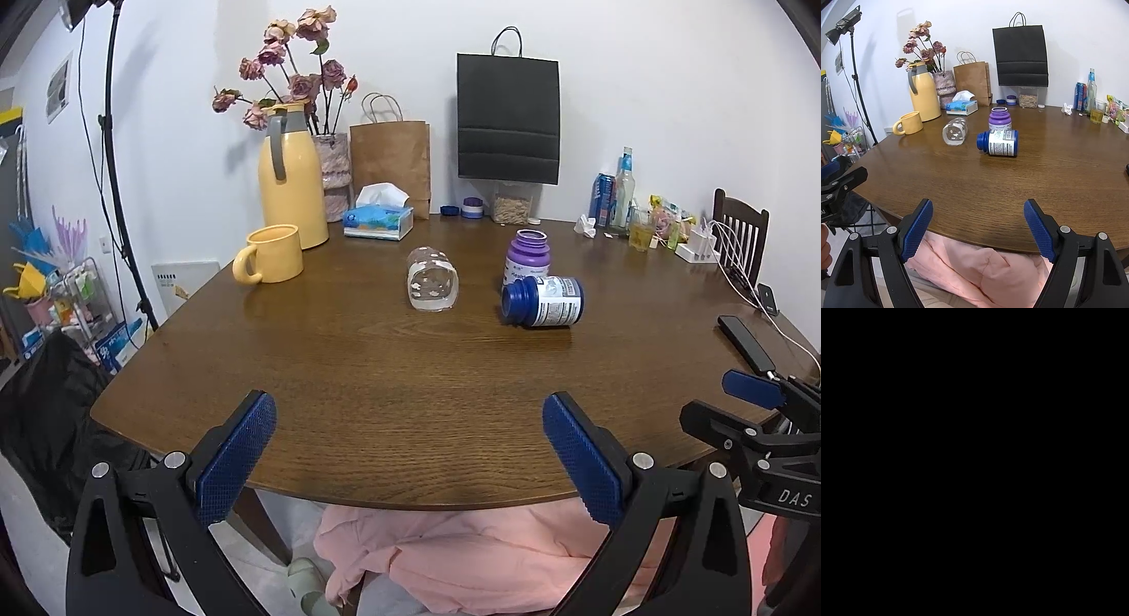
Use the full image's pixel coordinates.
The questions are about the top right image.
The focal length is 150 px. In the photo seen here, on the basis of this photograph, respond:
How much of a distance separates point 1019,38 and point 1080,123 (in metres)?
0.485

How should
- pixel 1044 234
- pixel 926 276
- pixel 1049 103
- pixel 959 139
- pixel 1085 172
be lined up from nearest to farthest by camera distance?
1. pixel 1044 234
2. pixel 926 276
3. pixel 1085 172
4. pixel 959 139
5. pixel 1049 103

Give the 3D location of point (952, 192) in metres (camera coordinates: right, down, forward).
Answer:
(-0.045, 0.077, 0.283)

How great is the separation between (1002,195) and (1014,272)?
145 millimetres

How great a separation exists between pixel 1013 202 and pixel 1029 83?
599mm

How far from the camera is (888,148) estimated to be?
0.508 meters

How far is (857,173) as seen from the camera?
126mm

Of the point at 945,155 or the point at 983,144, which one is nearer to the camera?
the point at 983,144

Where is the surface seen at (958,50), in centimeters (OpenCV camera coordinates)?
(-10.2, -63.7, 73.1)

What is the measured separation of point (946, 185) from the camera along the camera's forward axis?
0.301m

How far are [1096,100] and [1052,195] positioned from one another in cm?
73.5

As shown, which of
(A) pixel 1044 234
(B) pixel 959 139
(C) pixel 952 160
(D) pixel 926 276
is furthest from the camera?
(B) pixel 959 139

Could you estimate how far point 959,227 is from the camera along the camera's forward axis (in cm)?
21.3

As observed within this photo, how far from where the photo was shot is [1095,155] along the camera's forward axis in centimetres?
31.5

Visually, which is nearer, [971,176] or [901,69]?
[971,176]

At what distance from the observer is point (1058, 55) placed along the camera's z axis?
567 mm

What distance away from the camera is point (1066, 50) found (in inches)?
20.65

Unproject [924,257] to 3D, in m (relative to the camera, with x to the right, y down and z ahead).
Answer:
(-0.096, 0.191, 0.211)

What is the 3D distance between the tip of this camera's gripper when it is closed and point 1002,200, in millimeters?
137

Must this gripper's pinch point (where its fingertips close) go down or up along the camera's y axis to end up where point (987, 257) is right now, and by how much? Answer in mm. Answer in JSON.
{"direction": "down", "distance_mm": 97}

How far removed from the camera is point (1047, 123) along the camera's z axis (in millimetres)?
516

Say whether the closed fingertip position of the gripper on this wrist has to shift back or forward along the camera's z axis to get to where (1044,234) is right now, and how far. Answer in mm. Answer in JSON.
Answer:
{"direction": "back", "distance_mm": 59}

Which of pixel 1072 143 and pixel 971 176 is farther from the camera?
pixel 1072 143

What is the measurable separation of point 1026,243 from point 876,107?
164.9cm

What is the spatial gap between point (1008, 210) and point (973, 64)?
0.777 metres

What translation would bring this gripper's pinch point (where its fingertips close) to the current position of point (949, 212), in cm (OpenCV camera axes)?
(-5.0, 6.1, 11.5)

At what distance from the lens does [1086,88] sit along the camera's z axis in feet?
1.875
